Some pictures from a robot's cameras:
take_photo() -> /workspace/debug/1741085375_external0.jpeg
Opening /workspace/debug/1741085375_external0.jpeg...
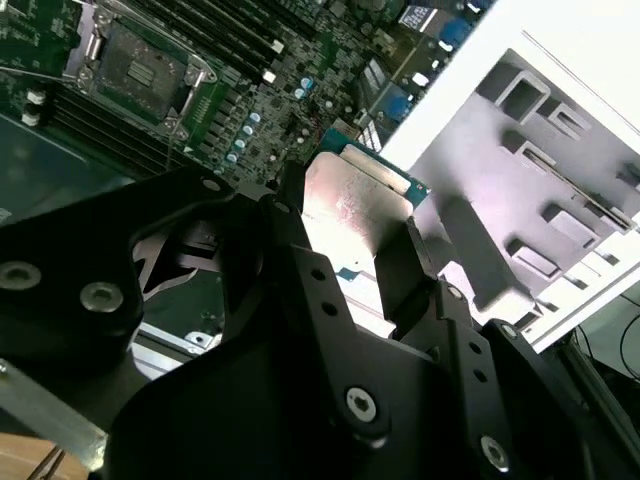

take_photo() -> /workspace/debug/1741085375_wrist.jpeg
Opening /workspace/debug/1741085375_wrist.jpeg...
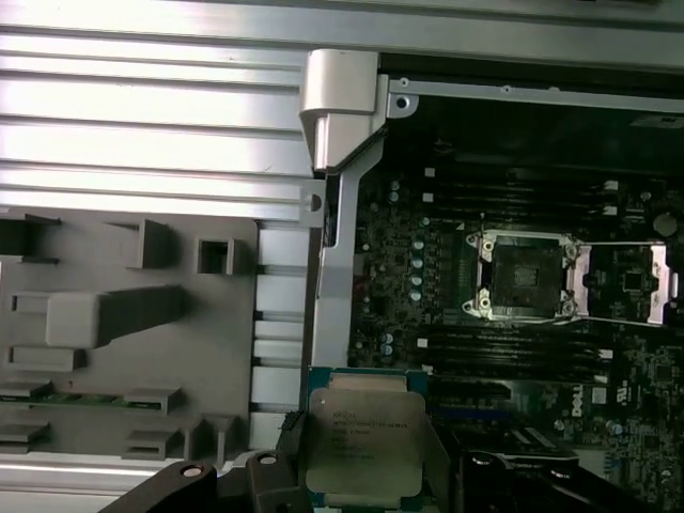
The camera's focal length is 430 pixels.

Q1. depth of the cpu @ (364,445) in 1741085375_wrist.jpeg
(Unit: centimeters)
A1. 15.3 cm.

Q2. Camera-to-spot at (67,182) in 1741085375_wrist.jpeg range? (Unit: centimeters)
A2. 36.9 cm.

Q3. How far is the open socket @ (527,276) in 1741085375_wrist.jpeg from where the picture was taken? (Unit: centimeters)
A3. 34.8 cm.

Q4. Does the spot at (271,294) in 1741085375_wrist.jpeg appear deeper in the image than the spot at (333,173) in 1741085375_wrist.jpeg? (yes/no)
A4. Yes.

